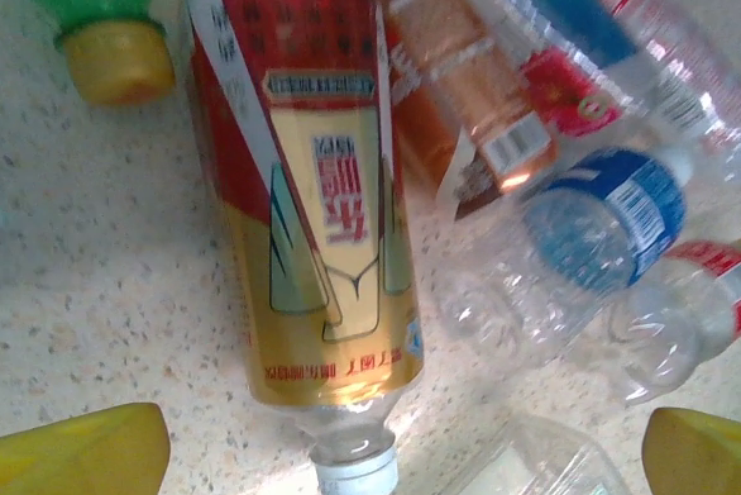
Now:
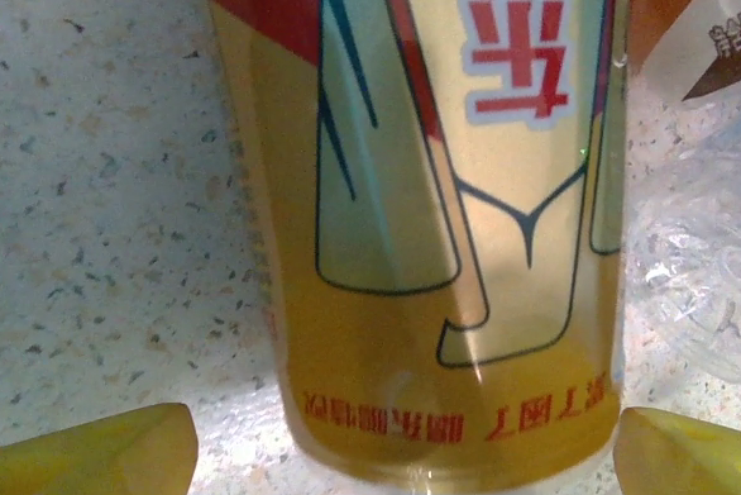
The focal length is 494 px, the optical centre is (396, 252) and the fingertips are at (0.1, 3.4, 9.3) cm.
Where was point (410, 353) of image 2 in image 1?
[311, 338]
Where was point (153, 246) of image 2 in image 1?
[169, 314]
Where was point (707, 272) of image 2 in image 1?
[488, 313]
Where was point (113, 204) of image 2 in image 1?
[147, 292]
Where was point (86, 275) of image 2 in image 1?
[130, 332]
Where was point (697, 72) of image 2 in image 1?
[455, 209]
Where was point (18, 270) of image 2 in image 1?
[93, 331]
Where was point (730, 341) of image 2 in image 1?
[503, 350]
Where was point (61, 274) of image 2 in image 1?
[116, 332]
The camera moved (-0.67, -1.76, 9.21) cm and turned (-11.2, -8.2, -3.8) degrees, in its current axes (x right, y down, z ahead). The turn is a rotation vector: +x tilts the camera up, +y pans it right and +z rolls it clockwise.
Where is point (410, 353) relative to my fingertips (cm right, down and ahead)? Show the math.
Match in image 1: (311, 338)
Lens distortion: small
Corrected for the turn = (311, 338) rotated by (11.2, 8.2, 3.8) degrees = (381, 237)
Shift in y = 237 - 353 = -116 px
Pixels from centre = 237 - 252 = -15 px
Depth = (focal length * move down - pixels from centre * move ahead) / shift = (494 * (-1.76) - (-15) * 9.21) / (-116) = (-869.44 - (-138.15)) / (-116) = -731.29 / (-116) = 6.3 cm
Right of the camera = (x - centre x) * depth / focal length = (410 - 396) * 6.3 / 494 = 0.2 cm
Down from the camera = (y - centre y) * depth / focal length = (353 - 252) * 6.3 / 494 = 1.3 cm
Offset = (right, down, depth) - fingertips = (0.2, 1.3, 6.3) - (0.1, 3.4, 9.3) = (0.1, -2.1, -3.0) cm
Would the fingertips close on that exact spot? no
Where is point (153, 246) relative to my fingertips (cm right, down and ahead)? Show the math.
Match in image 1: (169, 314)
Lens distortion: small
Corrected for the turn = (169, 314) rotated by (11.2, 8.2, 3.8) degrees = (250, 204)
Shift in x = 250 - 153 = 97 px
Pixels from centre = 250 - 396 = -146 px
Depth = (focal length * move right - pixels from centre * move ahead) / shift = (494 * (-0.67) - (-146) * 9.21) / 97 = (-330.98 - (-1344.66)) / 97 = 1013.68 / 97 = 10.5 cm
Right of the camera = (x - centre x) * depth / focal length = (153 - 396) * 10.5 / 494 = -5.2 cm
Down from the camera = (y - centre y) * depth / focal length = (246 - 252) * 10.5 / 494 = -0.1 cm
Offset = (right, down, depth) - fingertips = (-5.2, -0.1, 10.5) - (0.1, 3.4, 9.3) = (-5.3, -3.5, 1.2) cm
Would the fingertips close on that exact spot? no
